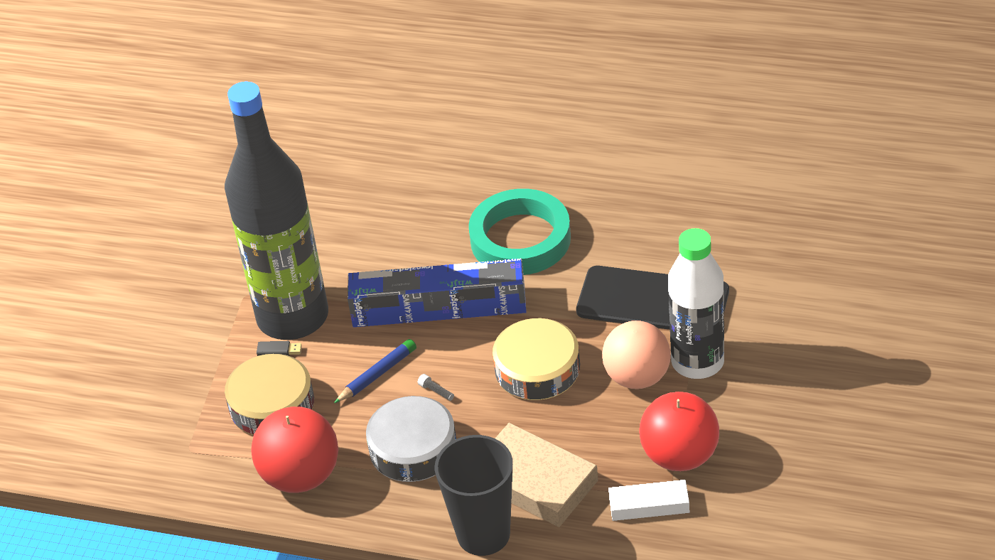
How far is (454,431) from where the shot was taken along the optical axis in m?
2.057

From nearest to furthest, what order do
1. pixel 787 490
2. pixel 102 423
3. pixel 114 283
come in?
1. pixel 787 490
2. pixel 102 423
3. pixel 114 283

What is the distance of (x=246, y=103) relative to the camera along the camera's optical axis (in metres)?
2.000

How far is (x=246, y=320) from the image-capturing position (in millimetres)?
2221

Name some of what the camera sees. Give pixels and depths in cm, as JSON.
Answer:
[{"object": "plug", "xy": [278, 347], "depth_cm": 217.7}]

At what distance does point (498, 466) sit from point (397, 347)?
9.64 inches

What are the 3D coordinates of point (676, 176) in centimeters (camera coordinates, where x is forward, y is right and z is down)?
(231.9, 19.3, -11.2)

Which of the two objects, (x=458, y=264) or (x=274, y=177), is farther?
(x=458, y=264)

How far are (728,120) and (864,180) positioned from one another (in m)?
0.174

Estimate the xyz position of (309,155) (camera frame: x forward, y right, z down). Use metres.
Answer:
(2.392, -0.209, -0.138)

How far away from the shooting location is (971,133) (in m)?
2.329

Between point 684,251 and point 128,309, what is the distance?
61.0 cm

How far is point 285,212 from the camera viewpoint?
207.7cm

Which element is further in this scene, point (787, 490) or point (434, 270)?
point (434, 270)

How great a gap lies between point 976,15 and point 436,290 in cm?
74.9

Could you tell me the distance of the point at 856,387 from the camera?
2.090m

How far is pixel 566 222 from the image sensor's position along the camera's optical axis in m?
2.249

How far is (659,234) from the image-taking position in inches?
88.95
